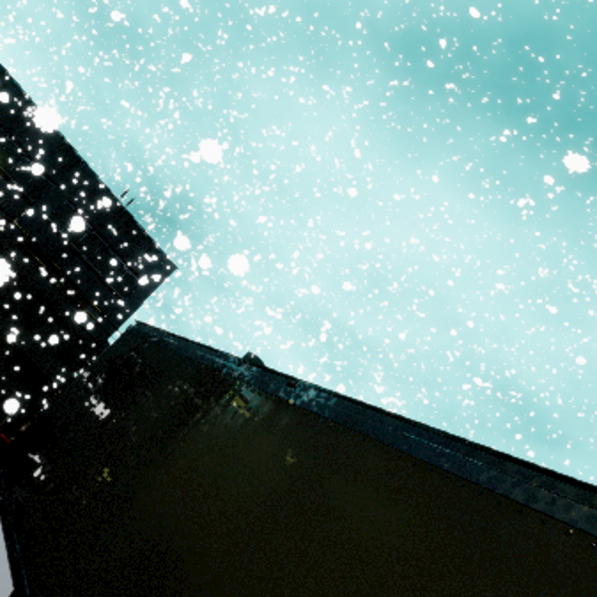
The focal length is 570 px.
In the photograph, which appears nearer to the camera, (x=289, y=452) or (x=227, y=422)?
(x=289, y=452)

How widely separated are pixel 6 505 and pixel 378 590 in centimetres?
519

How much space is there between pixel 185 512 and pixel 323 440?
1.28m

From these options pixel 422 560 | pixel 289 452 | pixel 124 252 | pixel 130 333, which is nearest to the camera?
pixel 422 560

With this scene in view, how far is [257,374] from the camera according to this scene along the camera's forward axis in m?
5.44

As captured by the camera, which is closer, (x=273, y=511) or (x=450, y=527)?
(x=450, y=527)

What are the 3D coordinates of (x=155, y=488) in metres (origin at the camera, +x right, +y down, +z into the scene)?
(-1.28, 1.64, 5.03)

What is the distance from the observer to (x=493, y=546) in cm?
292

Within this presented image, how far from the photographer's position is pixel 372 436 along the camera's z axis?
3.92 m

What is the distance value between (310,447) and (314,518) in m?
0.60

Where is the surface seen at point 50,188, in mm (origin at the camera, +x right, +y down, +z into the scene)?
(-15147, -6683, 32910)

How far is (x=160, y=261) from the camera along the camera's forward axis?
37109mm

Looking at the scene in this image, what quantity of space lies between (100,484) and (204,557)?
82.7 inches

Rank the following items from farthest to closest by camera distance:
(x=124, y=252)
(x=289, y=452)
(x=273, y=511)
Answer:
(x=124, y=252)
(x=289, y=452)
(x=273, y=511)

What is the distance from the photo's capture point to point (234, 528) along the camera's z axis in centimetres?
406

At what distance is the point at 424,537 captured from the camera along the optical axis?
3163 millimetres

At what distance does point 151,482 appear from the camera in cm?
512

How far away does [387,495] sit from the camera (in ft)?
11.5

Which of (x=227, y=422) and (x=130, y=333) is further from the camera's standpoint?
(x=130, y=333)

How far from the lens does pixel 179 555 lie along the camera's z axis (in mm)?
4186

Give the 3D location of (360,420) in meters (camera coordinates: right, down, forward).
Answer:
(0.41, 0.84, 4.10)

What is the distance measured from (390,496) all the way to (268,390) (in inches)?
72.4

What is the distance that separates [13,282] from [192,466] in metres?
31.1
